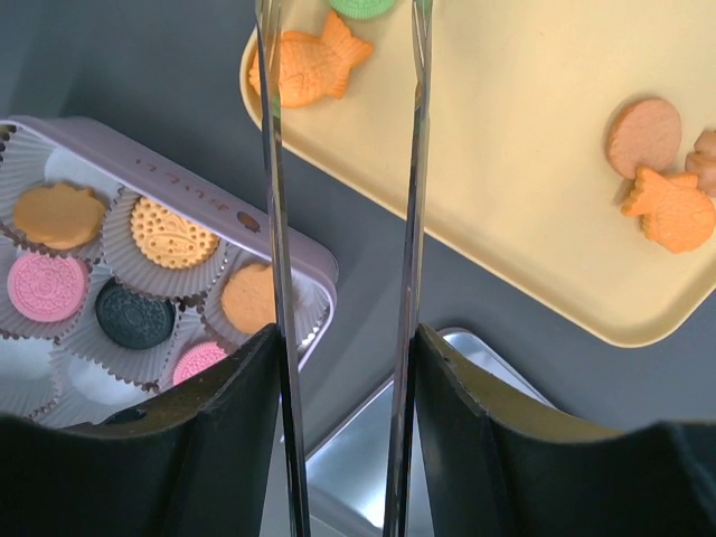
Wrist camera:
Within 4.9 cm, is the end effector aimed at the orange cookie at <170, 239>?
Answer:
No.
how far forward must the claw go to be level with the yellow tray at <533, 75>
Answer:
15.4 cm.
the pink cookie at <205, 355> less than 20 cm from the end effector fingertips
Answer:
Yes.
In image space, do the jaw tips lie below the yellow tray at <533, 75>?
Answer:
Yes.
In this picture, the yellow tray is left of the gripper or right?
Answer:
Right.
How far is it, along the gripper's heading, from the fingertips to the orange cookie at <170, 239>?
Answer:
9.3 cm.
